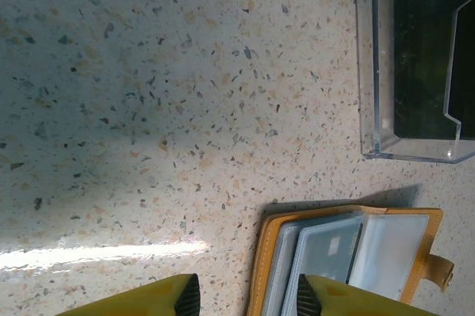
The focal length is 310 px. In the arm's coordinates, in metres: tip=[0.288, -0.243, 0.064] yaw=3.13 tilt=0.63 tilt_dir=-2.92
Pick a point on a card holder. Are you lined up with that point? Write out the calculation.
Card holder: at (347, 256)
Going straight down, the gripper lands at: (178, 222)
Error right in the image ~ 0.101 m
Error up in the image ~ -0.047 m
Image right, in the arm's axes = (cos(yaw), sin(yaw)) = (cos(3.13), sin(3.13)) = (-1.000, 0.012)
Image up, in the arm's axes = (-sin(yaw), cos(yaw)) = (-0.012, -1.000)
Move = error right * image right + error up * image up = 0.101 * (-1.000, 0.012) + (-0.047) * (-0.012, -1.000) = (-0.100, 0.048) m
New position = tip + move = (0.288, -0.243) + (-0.100, 0.048) = (0.188, -0.195) m
Length of the move = sqrt((-0.100)**2 + 0.048**2) = 0.111 m
Lined up (within 0.02 m)? 0.111 >= 0.02, so no
